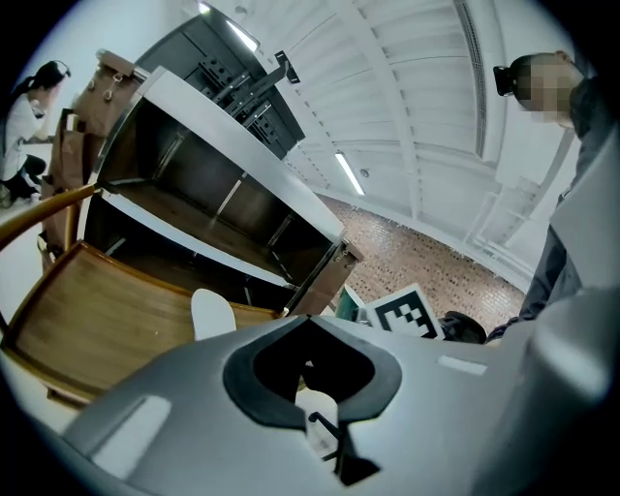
1. What depth does the camera see the spot at column 214, row 149 at? No need to be exact. Say it as you would aloud.
fifty-five centimetres
2. If you measured straight from the spot at column 382, row 169 to the spot at column 395, row 154 with a ruler, what would you get? No need to be exact. Say it as you would aloud.
fifty-six centimetres
3. Estimate depth: the spot at column 382, row 169. No need to be exact. Say it as you would aloud.
two hundred seventy centimetres
4. Let me know the depth of the spot at column 395, row 154. No need to be exact. Say it as you would aloud.
two hundred fourteen centimetres
5. how far the spot at column 388, row 198 from the spot at column 432, row 236
No need to be exact. Say it as you would aloud.
one hundred forty-four centimetres
